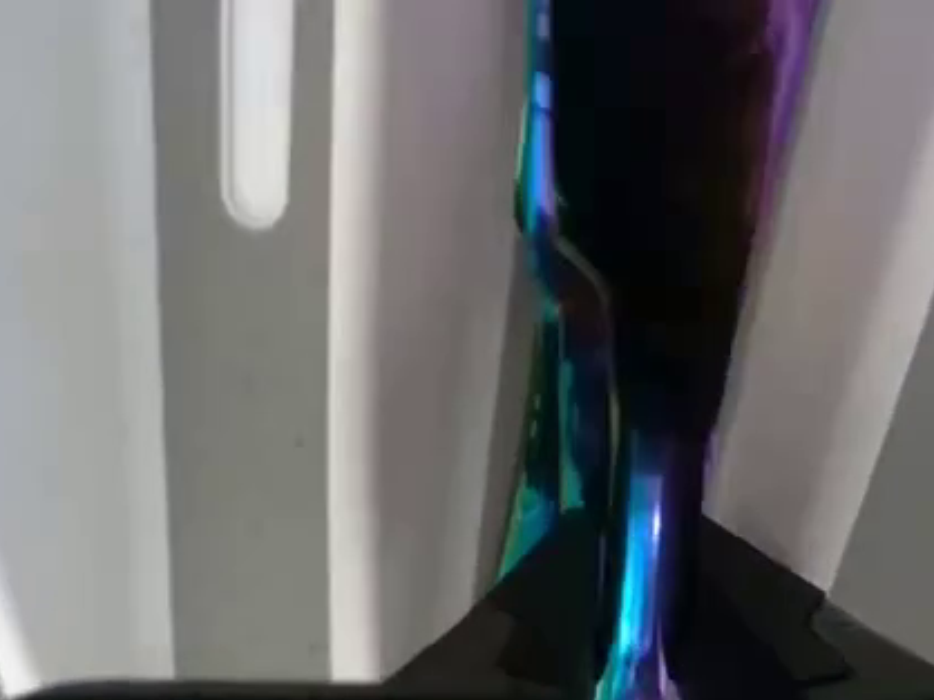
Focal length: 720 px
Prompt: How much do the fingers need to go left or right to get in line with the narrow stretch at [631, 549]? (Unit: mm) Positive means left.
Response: 2

